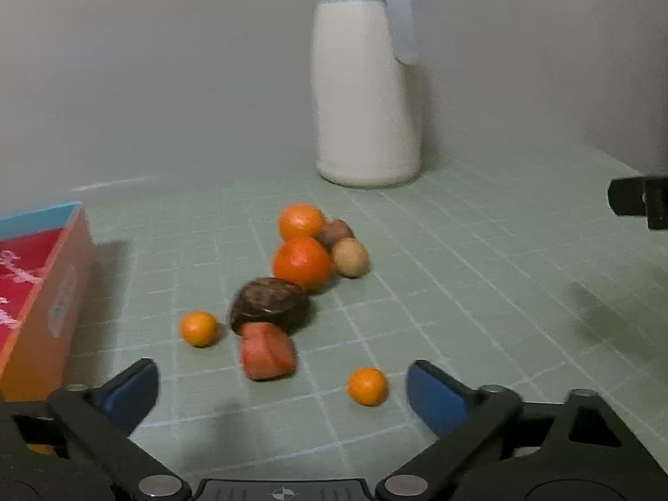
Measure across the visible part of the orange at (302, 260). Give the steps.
Actual size ≈ 3.8 cm
Opposite edges: (278, 250), (331, 273)
Apparent size = √((331 - 278)² + (273 - 250)²) = 58 px
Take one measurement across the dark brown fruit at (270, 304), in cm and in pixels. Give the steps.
Actual size ≈ 4.7 cm
Opposite edges: (231, 306), (310, 304)
Apparent size = √((310 - 231)² + (306 - 304)²) = 79 px
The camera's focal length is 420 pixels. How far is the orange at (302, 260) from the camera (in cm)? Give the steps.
Depth = focal length · actual size / apparent size = 420 · 3.8 / 58 = 27.5 cm
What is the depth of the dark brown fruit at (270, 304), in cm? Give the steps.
Depth = focal length · actual size / apparent size = 420 · 4.7 / 79 = 25.0 cm
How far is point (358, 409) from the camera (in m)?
0.193
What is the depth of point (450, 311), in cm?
25.5
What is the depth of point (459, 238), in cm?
34.2
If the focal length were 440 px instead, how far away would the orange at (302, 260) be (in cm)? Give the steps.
Depth = focal length · actual size / apparent size = 440 · 3.8 / 58 = 28.8 cm
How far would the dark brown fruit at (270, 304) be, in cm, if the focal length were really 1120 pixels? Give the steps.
Depth = focal length · actual size / apparent size = 1120 · 4.7 / 79 = 66.6 cm
